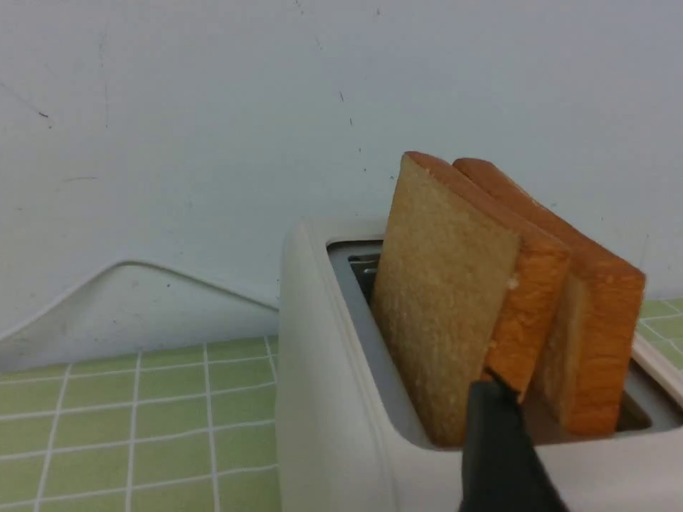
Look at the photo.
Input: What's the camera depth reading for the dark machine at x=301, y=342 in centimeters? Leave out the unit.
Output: not in this picture
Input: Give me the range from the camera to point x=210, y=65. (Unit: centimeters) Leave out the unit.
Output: 45.8
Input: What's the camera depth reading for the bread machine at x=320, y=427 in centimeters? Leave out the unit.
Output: 21.8
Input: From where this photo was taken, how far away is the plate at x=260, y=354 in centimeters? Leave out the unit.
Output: no plate in this image
